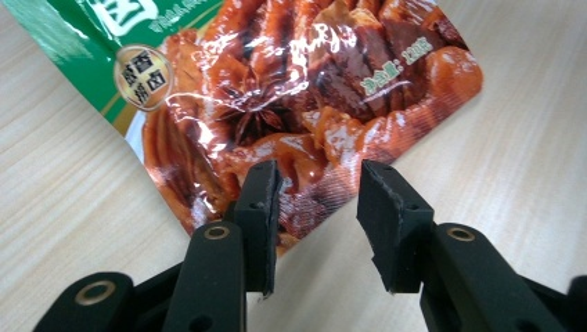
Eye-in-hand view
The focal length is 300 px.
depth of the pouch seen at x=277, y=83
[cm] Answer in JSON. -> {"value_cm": 13.7}
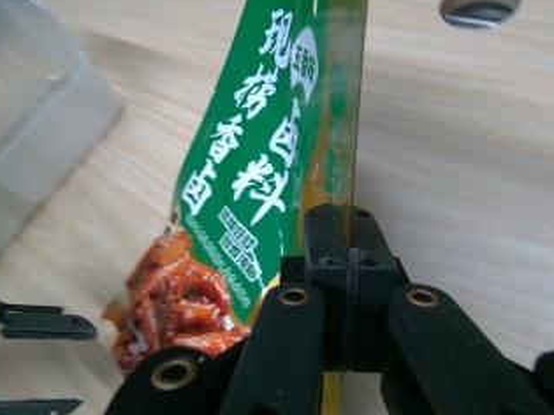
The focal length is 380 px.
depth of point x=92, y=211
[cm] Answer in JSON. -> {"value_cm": 29.2}
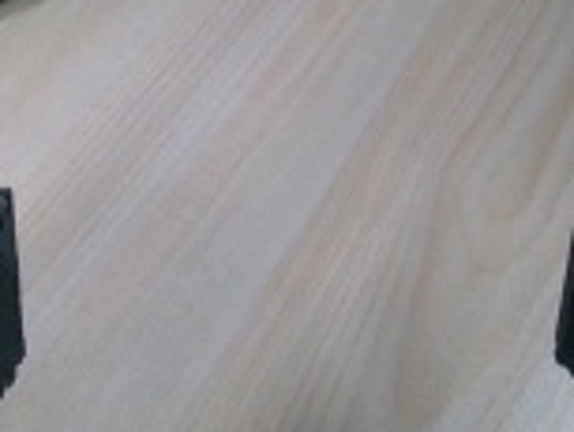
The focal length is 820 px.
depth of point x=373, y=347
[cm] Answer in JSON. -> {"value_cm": 16.2}
